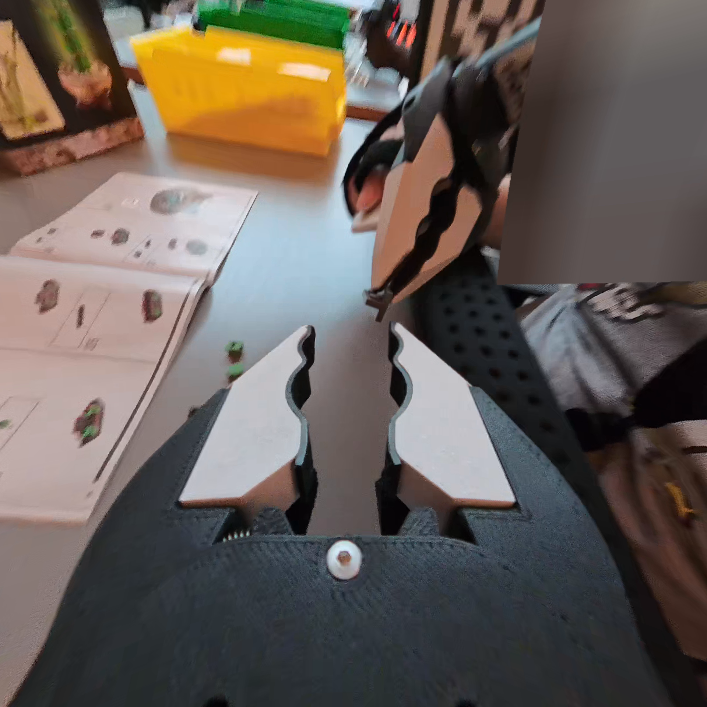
How far into the scene is the point at (418, 373), counting from the camera? I need it in cm. Return JSON. -> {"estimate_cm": 9.9}
Could you estimate how much farther the point at (76, 207) is from the camera than the point at (114, 271)? I need it in cm. Return JSON. -> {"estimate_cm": 6.8}
Any idea how far the point at (76, 207) is from the point at (418, 373)? I need it in cm. Return JSON. -> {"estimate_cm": 42.7}
How far away does the point at (315, 497) sit from the point where this was shot? I need it in cm. Return JSON. -> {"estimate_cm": 17.5}
What's the z-distance of the point at (675, 540) from the camera? I need it in cm. Return JSON. -> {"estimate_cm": 17.0}
Is the point at (67, 557) nearer to the camera than the point at (382, 357), or the other way round? Return JSON. -> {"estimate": "point at (67, 557)"}
